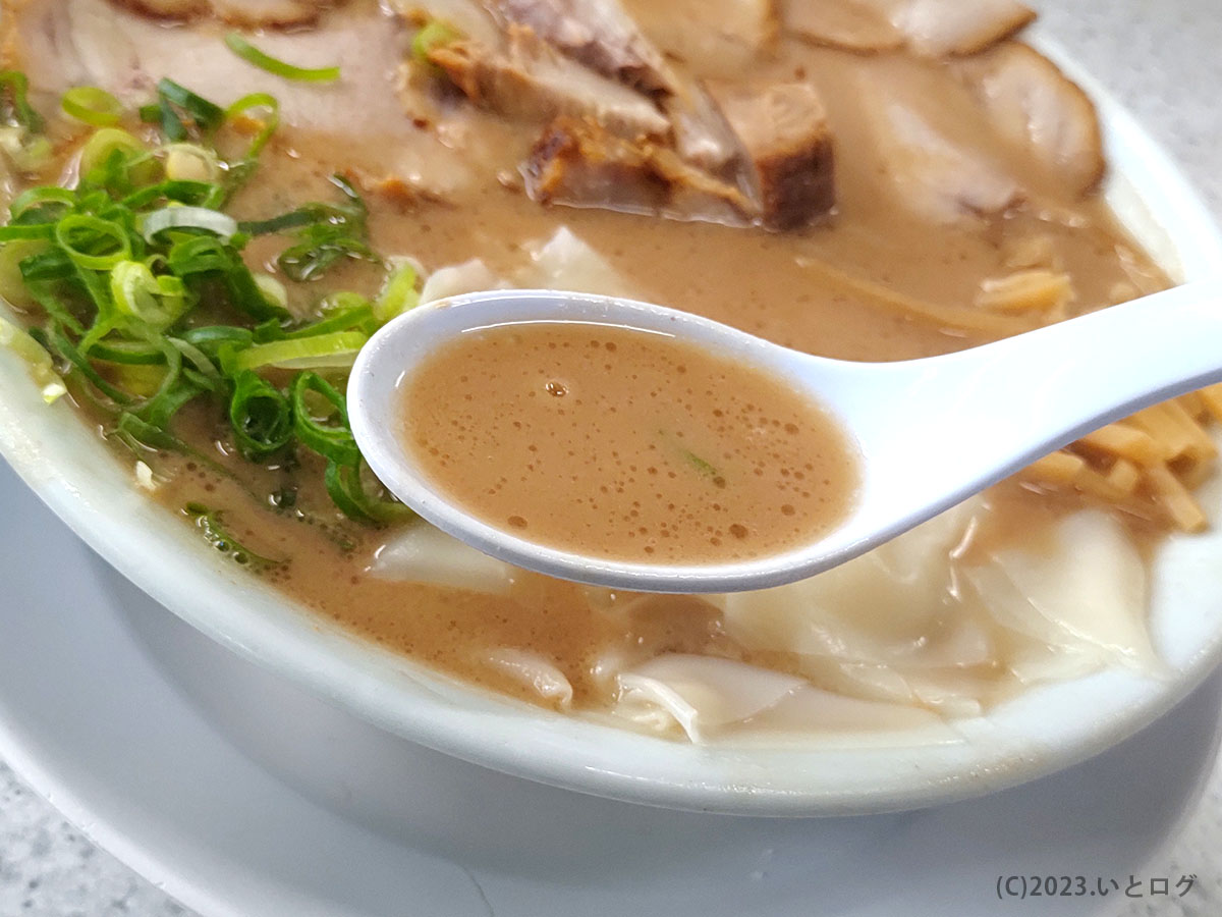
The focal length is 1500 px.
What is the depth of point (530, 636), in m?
0.231
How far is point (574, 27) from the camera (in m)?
0.322
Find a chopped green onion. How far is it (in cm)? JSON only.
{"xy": [300, 353], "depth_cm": 24.1}
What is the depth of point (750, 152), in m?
0.305
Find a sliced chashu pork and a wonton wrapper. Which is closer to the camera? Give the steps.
Sliced chashu pork: pixel (544, 86), depth ≈ 31.1 cm
Wonton wrapper: pixel (756, 703), depth ≈ 22.3 cm
Compare the depths: 22.3 < 31.1
Closer: wonton wrapper
